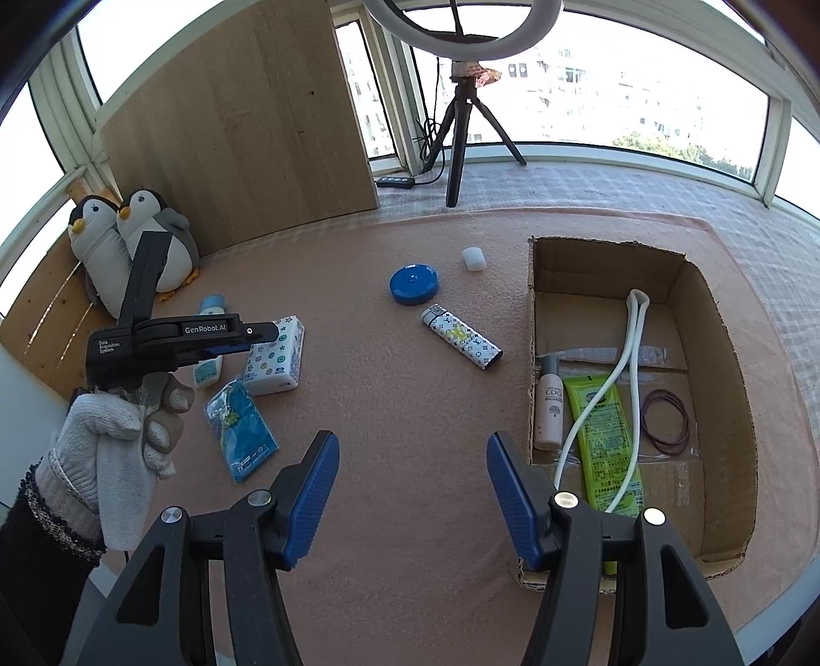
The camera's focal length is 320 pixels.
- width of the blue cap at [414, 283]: 50 mm
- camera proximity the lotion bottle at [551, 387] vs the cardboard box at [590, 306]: The lotion bottle
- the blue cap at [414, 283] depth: 314 mm
